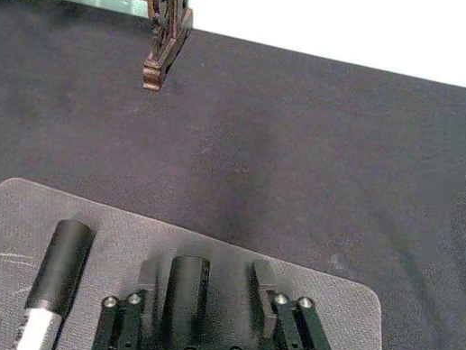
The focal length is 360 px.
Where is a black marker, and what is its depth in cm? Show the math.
Position in the image: (50, 299)
Edge pixels: (28, 294), (69, 310)
Size in the image = sqrt((69 - 28)^2 + (310 - 294)^2) = 44 px
Real size: about 2.0 cm
Distance from the camera = focal length * real size / size in the image = 360 * 2.0 / 44 = 16.4 cm
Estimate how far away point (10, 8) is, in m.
0.35
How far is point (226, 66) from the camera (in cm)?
31.3
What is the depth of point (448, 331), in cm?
18.0
